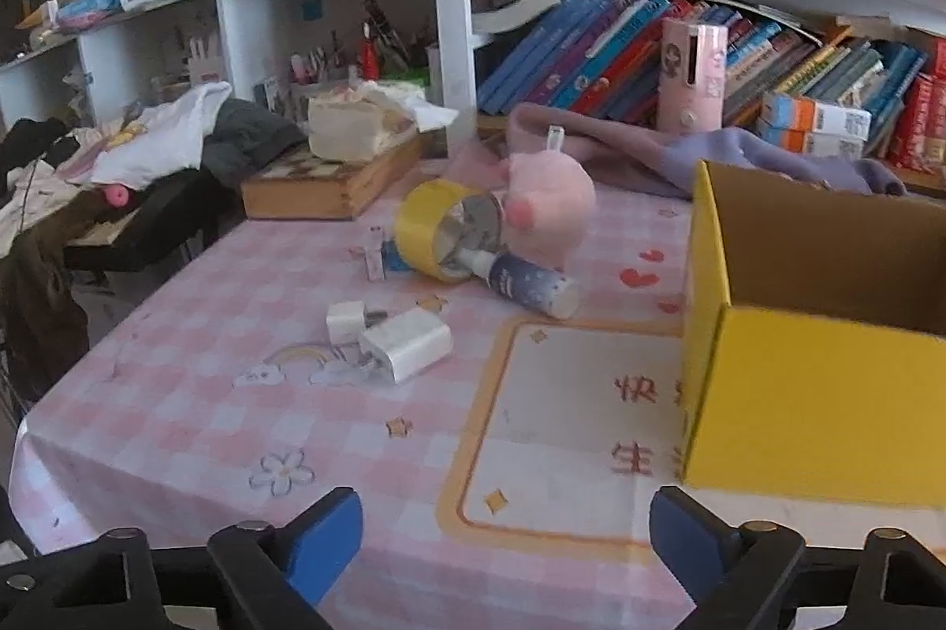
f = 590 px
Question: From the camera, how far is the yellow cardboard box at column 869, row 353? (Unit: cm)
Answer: 22.7 centimetres

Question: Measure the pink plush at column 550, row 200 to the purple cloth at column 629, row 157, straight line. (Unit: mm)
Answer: 272 millimetres

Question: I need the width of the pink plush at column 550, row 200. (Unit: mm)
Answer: 68 millimetres

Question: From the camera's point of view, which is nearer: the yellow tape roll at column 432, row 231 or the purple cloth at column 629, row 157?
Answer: The yellow tape roll

